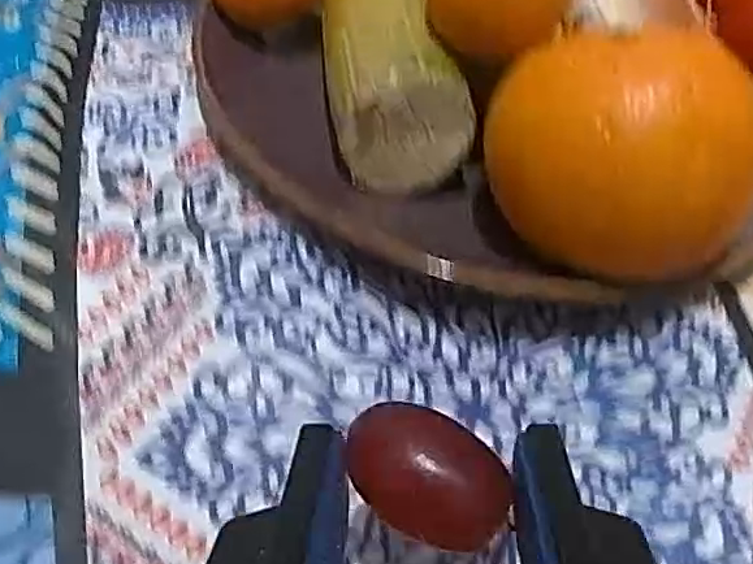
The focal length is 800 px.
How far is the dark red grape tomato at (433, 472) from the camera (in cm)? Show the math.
True span ~ 2.0 cm
Endpoints: (395, 532), (464, 425)
Apparent span = sqrt((464 - 395)**2 + (532 - 425)**2) = 127 px
Distance = focal length * true span / apparent span = 800 * 2.0 / 127 = 12.6 cm
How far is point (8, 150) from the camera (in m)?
0.193
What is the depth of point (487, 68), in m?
0.192
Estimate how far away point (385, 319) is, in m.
0.188
